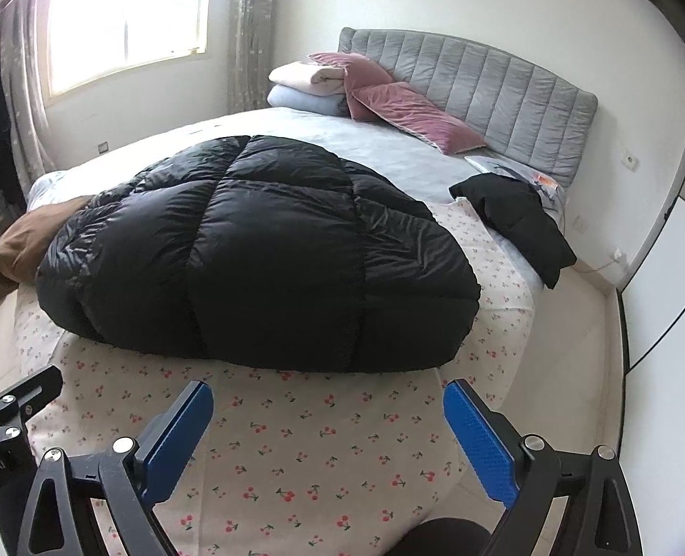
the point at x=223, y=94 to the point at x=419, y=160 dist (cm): 199.4
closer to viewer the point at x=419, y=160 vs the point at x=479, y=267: point at x=479, y=267
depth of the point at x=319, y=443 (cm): 28.0
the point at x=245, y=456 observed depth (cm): 25.3
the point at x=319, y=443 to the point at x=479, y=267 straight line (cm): 46.8
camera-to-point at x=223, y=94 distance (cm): 201.9
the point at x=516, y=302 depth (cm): 50.4
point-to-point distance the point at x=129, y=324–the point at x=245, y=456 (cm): 19.3
